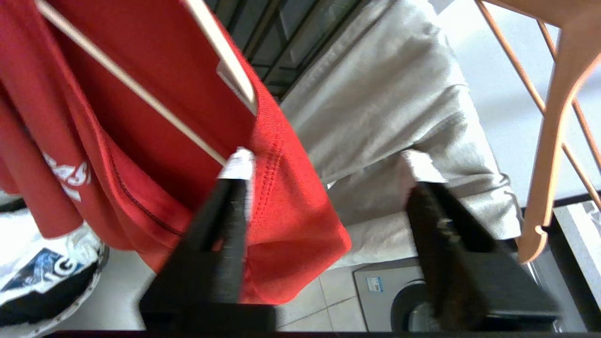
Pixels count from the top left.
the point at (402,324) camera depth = 113.8 cm
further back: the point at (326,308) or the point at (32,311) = the point at (326,308)
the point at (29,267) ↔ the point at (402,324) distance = 117.4 cm
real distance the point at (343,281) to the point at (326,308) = 12.8 cm
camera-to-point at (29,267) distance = 74.1 cm
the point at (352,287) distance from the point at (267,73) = 92.3 cm
